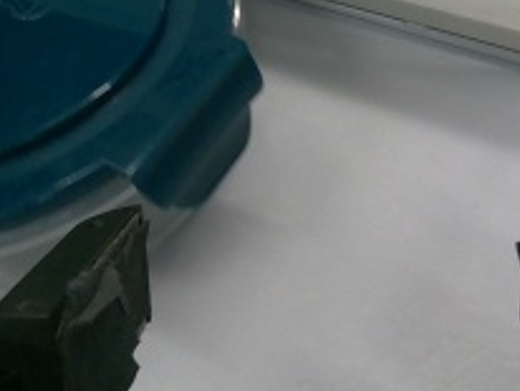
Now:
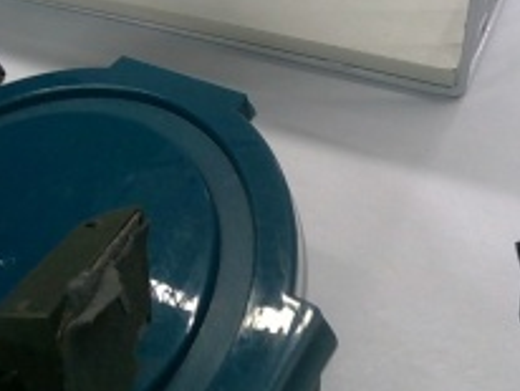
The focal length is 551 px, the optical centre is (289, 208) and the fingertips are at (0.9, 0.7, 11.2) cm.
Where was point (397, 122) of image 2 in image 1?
[487, 96]
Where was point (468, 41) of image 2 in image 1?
out of view
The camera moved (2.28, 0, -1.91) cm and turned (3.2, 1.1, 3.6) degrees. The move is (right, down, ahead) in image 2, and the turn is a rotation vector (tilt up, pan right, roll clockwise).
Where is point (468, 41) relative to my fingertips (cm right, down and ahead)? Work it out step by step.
Same point in image 1: out of view, so can't triangulate
Depth ≈ 22.4 cm
Right of the camera = (x − centre x) × depth ÷ focal length = (468 − 289) × 22.4 ÷ 551 = 7.3 cm
Down from the camera = (y − centre y) × depth ÷ focal length = (41 − 208) × 22.4 ÷ 551 = -6.8 cm
Offset = (right, down, depth) − fingertips = (7.3, -6.8, 22.4) − (0.9, 0.7, 11.2) = (6.4, -7.5, 11.2) cm
Between the fingers? no
